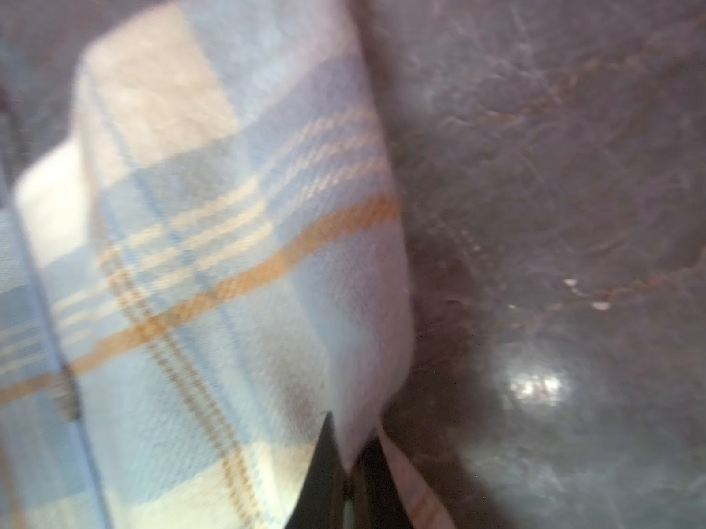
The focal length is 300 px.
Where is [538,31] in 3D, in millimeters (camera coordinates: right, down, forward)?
(58, -69, 94)

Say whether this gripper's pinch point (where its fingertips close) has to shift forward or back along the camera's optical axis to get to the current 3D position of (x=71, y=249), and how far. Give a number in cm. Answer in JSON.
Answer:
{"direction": "forward", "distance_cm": 2.4}

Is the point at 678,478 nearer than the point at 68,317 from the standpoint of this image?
Yes

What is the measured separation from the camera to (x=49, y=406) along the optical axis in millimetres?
136

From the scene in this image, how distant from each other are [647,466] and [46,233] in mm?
239

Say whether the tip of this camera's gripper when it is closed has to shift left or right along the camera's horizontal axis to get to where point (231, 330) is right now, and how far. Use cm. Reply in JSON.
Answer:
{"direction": "left", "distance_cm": 4.0}

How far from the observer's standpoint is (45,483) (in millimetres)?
141

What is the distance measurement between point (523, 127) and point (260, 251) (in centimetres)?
9.4

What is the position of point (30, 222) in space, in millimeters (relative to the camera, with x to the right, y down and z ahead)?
(-142, -17, 126)

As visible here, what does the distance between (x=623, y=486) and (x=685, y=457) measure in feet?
0.063

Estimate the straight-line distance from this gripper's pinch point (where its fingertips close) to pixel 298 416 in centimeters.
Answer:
1.8

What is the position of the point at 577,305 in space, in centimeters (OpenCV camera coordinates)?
(7.3, 1.2, 9.9)

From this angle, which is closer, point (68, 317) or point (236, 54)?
point (236, 54)

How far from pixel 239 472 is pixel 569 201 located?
0.145 m

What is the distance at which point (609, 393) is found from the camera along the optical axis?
0.099 meters

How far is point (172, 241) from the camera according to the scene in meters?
0.097

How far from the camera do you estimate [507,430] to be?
0.108 m

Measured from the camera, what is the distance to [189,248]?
9.7cm

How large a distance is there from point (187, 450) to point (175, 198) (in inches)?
3.36

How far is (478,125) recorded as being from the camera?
0.101m

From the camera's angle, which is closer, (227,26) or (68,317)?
(227,26)

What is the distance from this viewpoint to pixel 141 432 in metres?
0.109

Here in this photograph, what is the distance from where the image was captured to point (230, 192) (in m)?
0.094

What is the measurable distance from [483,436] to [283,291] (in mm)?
87

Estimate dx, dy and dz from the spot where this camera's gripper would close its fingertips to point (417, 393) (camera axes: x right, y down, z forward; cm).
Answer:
(2.7, -0.3, 1.9)
